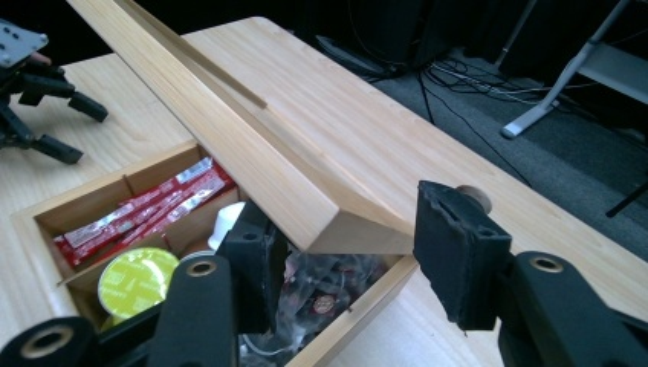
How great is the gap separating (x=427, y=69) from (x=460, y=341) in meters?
1.869

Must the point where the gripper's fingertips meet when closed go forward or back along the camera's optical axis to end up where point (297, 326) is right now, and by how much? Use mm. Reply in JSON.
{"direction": "forward", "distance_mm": 132}

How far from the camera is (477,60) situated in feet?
6.745

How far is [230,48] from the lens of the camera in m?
0.580

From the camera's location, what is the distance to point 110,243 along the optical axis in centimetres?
28.0

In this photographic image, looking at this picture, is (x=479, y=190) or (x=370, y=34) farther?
(x=370, y=34)

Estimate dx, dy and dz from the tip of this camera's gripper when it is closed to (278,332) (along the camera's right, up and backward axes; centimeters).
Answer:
(-4.0, -9.9, -12.3)

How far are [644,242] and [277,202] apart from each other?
5.654ft

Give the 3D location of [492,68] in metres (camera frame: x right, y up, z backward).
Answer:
(1.030, 0.702, -2.009)

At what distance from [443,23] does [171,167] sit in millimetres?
1755

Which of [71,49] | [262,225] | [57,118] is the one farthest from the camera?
[71,49]

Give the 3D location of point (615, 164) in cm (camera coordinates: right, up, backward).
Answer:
(136.9, 8.9, -154.8)

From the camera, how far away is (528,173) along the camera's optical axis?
1.436 metres

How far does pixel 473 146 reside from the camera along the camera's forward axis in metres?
1.518

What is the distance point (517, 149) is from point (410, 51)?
70.0cm

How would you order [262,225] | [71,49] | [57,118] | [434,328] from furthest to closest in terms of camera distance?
[71,49] > [57,118] > [434,328] > [262,225]

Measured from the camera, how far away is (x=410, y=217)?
386 millimetres

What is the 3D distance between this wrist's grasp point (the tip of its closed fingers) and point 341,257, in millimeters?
161

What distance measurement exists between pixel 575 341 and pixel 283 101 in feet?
1.591

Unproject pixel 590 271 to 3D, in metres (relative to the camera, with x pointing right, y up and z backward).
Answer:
(0.298, -0.098, -0.368)

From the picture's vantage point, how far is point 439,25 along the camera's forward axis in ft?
5.440

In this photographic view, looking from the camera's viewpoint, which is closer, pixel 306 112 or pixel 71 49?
pixel 306 112

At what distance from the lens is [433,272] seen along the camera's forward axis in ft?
0.282

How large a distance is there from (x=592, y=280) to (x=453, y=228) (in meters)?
0.400

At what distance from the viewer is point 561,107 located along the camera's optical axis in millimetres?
1807

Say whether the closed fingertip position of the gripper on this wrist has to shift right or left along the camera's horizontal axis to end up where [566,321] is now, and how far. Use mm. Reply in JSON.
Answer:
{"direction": "right", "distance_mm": 29}

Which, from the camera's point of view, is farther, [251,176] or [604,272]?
[604,272]
